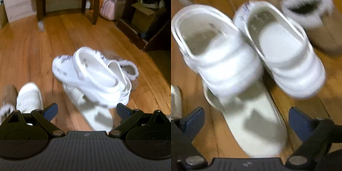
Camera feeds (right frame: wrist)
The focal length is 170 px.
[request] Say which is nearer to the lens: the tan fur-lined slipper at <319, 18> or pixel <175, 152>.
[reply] pixel <175, 152>
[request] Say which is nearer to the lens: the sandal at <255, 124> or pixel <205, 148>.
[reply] the sandal at <255, 124>
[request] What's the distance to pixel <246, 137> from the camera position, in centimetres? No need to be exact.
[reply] 28 centimetres
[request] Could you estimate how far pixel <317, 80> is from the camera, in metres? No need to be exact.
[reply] 0.26 metres
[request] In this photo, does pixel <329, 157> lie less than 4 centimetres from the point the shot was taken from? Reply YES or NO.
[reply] NO
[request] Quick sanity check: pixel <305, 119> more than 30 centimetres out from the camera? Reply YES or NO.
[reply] NO
